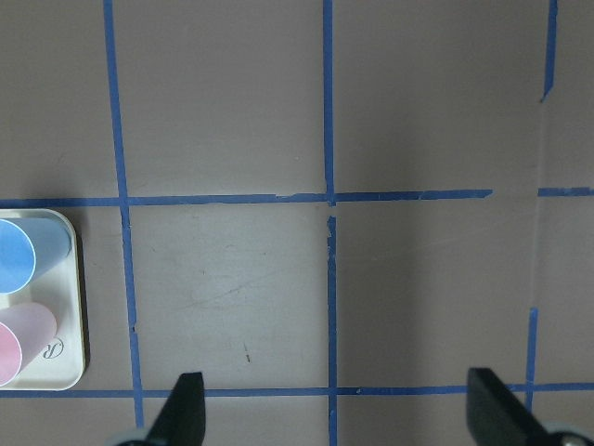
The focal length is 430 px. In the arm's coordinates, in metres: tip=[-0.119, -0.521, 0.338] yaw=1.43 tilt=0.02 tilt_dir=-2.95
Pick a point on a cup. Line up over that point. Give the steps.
Cup: at (33, 243)
Going straight down, the gripper lands at: (313, 244)
Gap right in the image: about -0.278 m
Gap up in the image: about 0.018 m
Image right, in the arm's axes = (cos(yaw), sin(yaw)) = (cos(1.43), sin(1.43)) = (0.140, 0.990)
Image up, in the arm's axes = (-sin(yaw), cos(yaw)) = (-0.990, 0.140)
Move = gap right * image right + gap up * image up = -0.278 * (0.140, 0.990) + 0.018 * (-0.990, 0.140) = (-0.057, -0.273) m
New position = tip + move = (-0.119, -0.521) + (-0.057, -0.273) = (-0.176, -0.794) m
Length of the move = sqrt((-0.057)^2 + (-0.273)^2) = 0.279 m
Lined up before moving (within 0.02 m)? 0.279 >= 0.02, so no
